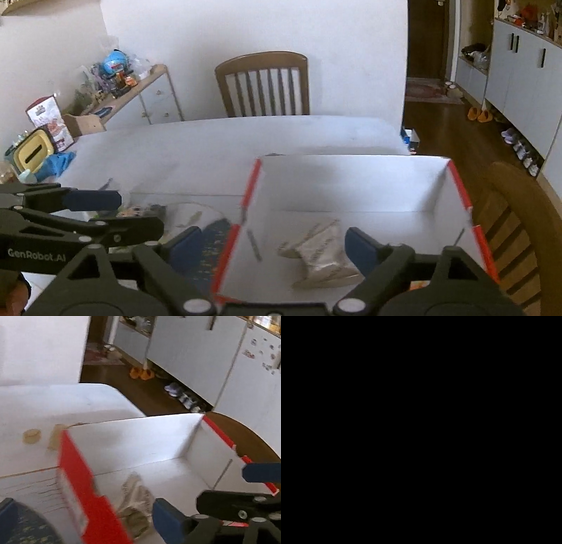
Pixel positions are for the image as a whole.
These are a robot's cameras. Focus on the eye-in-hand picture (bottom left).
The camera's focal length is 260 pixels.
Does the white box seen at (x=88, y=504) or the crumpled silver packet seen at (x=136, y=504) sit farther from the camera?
the crumpled silver packet
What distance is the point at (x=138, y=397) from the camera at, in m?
2.420 metres
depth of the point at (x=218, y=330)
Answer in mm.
2040 millimetres
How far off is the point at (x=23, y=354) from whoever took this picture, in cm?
122.3 centimetres
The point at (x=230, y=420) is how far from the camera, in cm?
72.8 centimetres
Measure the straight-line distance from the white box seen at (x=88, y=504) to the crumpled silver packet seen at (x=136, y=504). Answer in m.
0.078 metres
